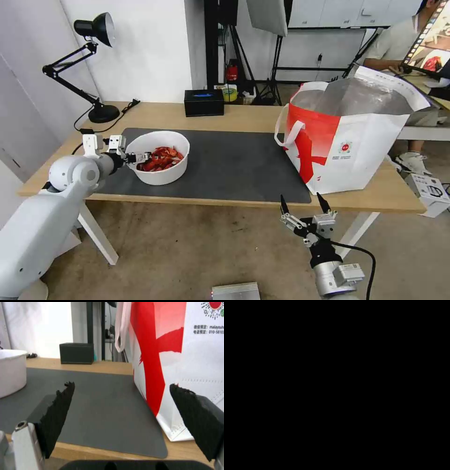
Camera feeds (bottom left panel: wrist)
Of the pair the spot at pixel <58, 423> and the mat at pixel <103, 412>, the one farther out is the mat at pixel <103, 412>.
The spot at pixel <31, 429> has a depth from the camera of 2.8in.
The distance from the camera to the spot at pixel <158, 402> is 9.3in.
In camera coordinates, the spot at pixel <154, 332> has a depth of 8.4in.
